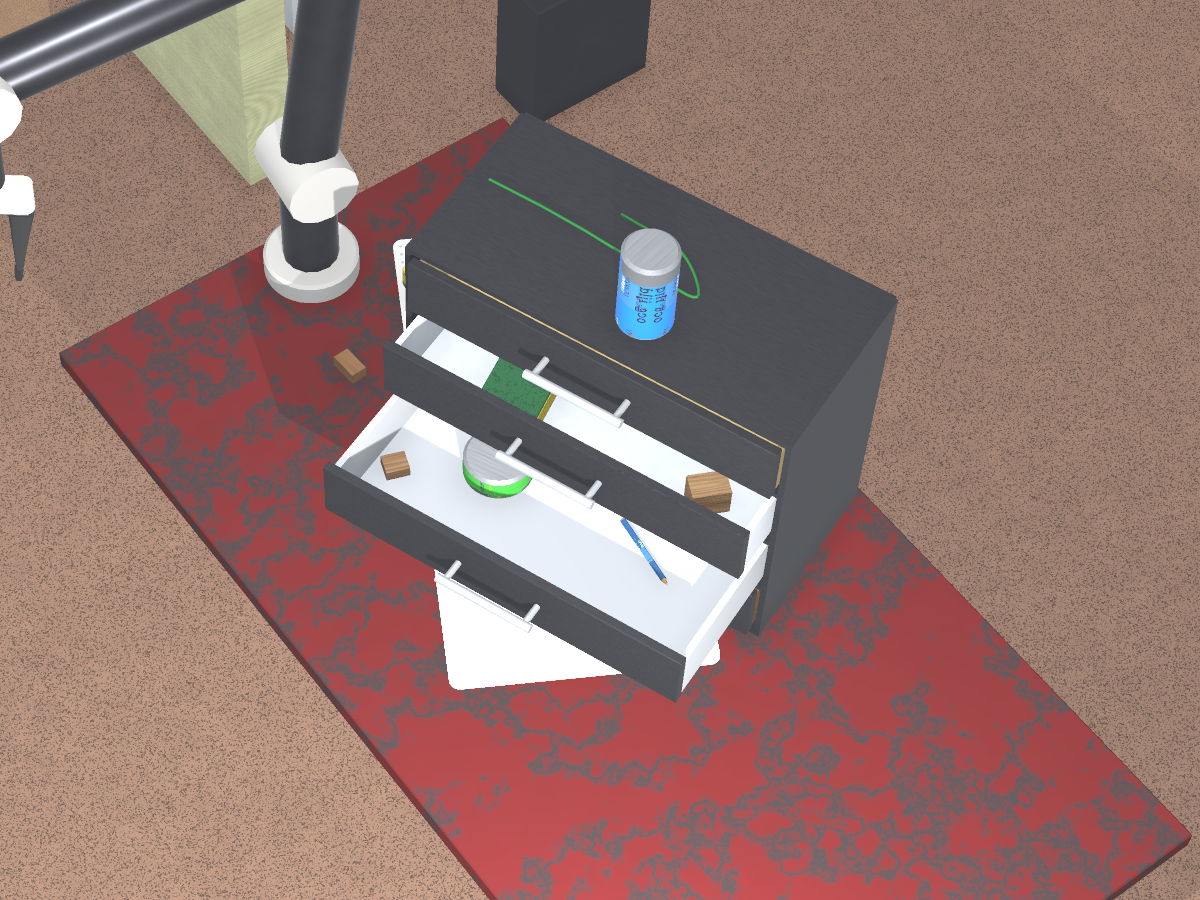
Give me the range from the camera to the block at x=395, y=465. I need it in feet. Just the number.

10.9

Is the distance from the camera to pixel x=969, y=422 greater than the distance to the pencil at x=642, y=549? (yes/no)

yes

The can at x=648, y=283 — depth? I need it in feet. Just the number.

9.9

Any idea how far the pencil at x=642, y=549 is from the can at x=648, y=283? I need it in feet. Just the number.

1.3

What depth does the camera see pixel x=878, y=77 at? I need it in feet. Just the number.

17.0

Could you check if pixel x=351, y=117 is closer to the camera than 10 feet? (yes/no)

no

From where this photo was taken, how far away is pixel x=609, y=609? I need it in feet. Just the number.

10.7

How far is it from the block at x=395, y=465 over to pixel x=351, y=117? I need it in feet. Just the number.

6.0

